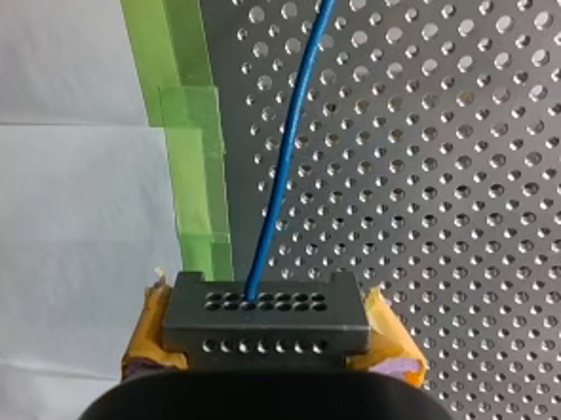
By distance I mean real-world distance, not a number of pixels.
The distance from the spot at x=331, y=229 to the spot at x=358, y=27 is one hundred thirty-four millimetres.
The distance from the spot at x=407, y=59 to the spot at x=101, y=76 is one hundred ninety-eight millimetres.
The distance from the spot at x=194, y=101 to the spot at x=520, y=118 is two hundred two millimetres.
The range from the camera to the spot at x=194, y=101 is three hundred seventy-eight millimetres.
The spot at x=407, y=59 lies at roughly three hundred forty-six millimetres from the camera.
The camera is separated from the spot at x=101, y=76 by three hundred eighty-three millimetres.
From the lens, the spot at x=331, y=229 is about four hundred one millimetres away.
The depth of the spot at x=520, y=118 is three hundred fifty millimetres.
